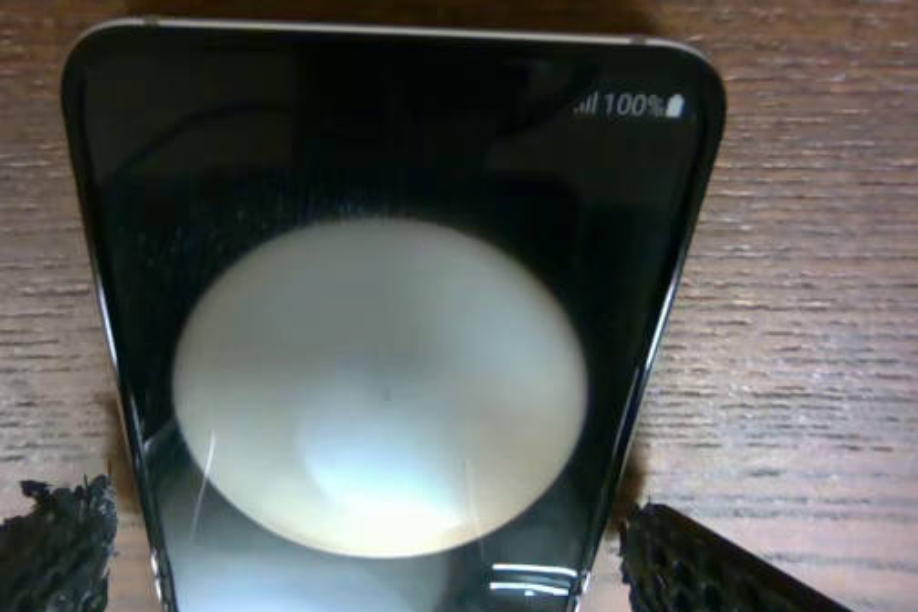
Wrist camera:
- How far does the phone at 388,201 sit from the gripper fingertips?
- about 0.055 m
